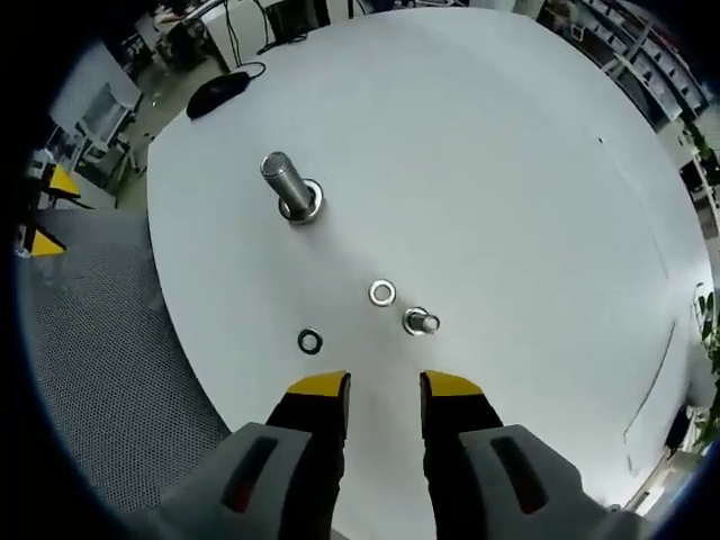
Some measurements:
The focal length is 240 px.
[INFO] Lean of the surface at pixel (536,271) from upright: 90 degrees
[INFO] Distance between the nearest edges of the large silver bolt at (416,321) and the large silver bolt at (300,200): 9.4 centimetres
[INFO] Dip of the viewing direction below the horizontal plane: 78 degrees
